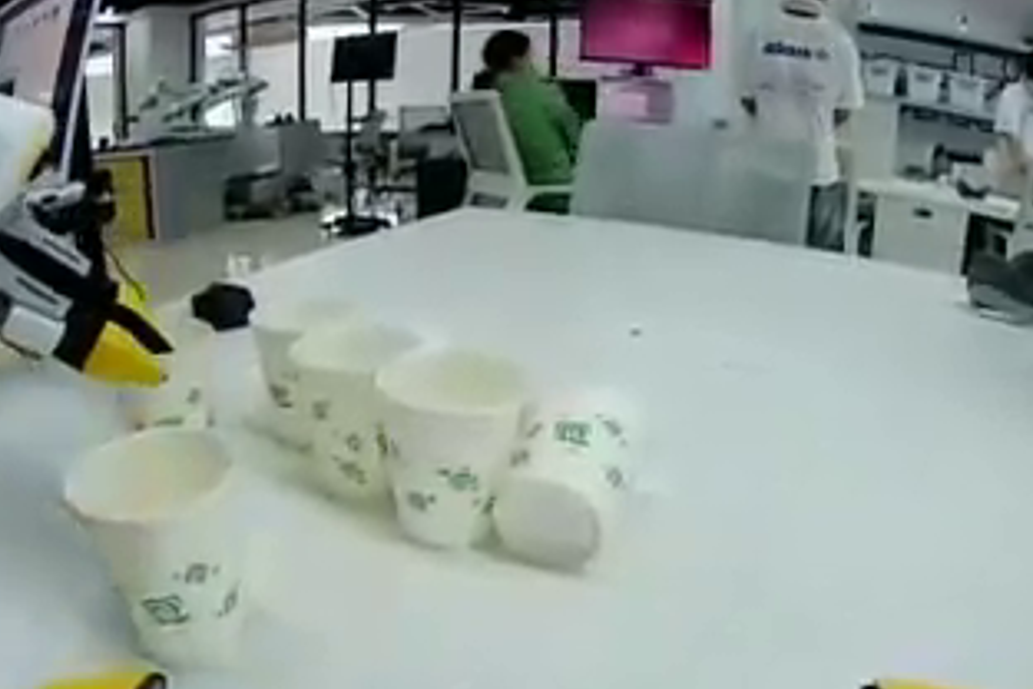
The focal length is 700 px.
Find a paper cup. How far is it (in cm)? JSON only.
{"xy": [352, 468], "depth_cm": 38.0}
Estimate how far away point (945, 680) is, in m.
0.240
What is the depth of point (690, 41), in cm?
284.9
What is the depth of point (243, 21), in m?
5.218
